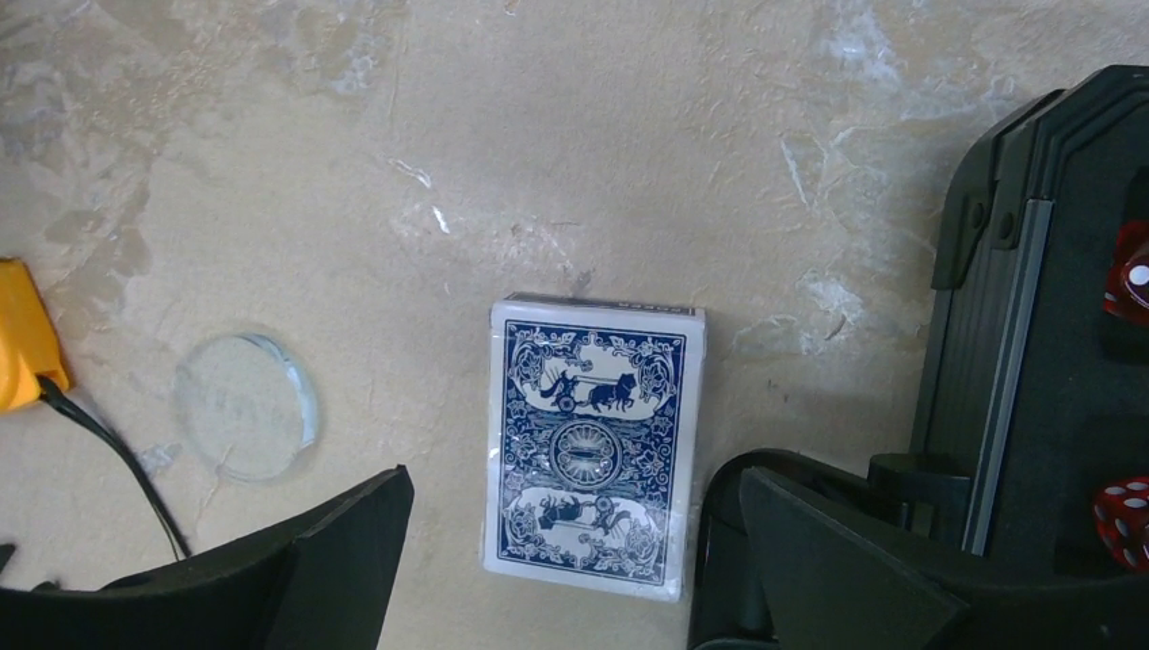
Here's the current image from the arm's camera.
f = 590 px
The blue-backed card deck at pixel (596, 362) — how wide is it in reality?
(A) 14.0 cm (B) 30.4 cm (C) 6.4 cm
(C)
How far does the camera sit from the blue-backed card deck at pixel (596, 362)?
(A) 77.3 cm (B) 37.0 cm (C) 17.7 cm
(C)
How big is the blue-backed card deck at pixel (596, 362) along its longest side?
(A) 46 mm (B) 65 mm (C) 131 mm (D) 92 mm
(D)
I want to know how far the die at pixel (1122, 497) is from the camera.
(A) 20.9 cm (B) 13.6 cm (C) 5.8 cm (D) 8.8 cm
(B)
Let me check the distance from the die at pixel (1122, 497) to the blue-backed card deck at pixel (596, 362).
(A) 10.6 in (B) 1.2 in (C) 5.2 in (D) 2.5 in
(C)
